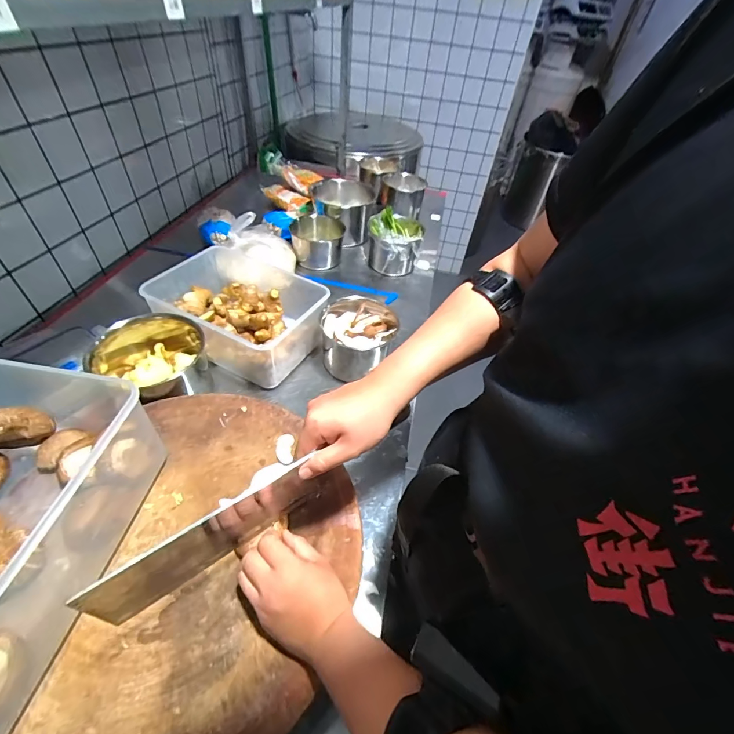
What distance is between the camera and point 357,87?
72.29 inches

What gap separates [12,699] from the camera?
0.319 m

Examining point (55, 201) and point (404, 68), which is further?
point (404, 68)

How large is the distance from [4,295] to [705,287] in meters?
1.039

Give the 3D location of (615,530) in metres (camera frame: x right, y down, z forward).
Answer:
(0.102, 0.067, 0.147)

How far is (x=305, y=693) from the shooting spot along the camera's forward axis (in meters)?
0.347

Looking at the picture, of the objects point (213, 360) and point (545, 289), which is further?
point (213, 360)

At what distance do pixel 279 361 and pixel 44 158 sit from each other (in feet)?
2.133

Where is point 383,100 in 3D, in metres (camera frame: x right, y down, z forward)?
(0.085, -1.372, 1.854)

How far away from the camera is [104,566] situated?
40.7 cm

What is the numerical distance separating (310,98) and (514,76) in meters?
0.999

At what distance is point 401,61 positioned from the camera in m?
1.740

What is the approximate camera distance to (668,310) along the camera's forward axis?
0.169 metres

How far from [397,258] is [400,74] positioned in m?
1.432

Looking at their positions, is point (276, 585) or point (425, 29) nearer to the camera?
point (276, 585)

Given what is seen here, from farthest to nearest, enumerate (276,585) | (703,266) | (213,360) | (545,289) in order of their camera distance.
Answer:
(213,360)
(276,585)
(545,289)
(703,266)

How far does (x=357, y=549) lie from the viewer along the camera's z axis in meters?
0.440

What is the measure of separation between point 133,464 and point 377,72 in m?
2.108

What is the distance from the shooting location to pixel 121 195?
93.7cm

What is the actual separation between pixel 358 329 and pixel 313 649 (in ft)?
1.615

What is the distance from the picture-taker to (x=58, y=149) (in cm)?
75.7

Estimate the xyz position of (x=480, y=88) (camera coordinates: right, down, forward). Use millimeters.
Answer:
(552, -1353, 1753)

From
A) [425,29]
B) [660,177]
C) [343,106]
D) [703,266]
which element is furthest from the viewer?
[343,106]
